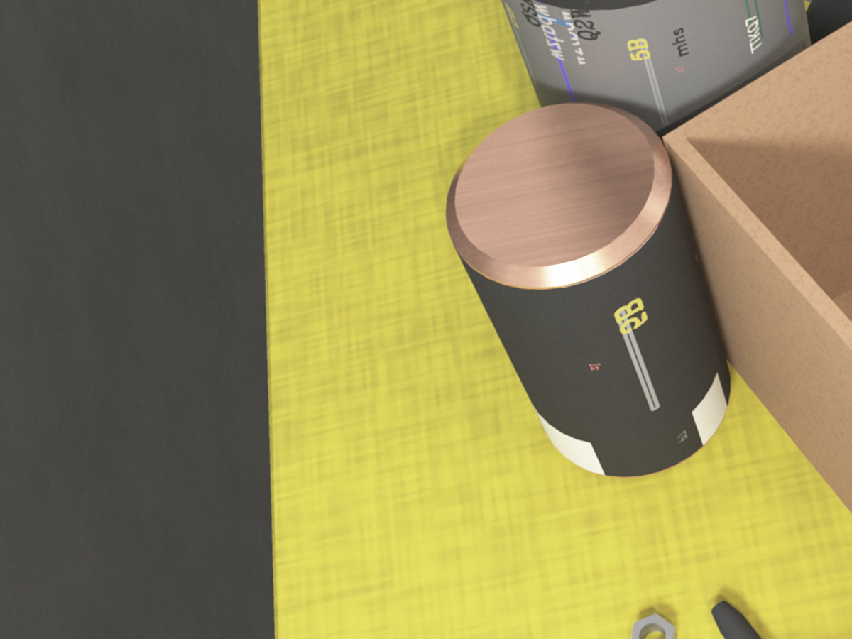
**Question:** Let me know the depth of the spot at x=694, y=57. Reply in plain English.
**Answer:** Looks like 17.4 inches.

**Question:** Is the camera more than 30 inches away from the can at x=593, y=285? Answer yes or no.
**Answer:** No

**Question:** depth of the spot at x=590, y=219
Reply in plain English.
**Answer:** The camera is 16.9 inches from the spot at x=590, y=219.

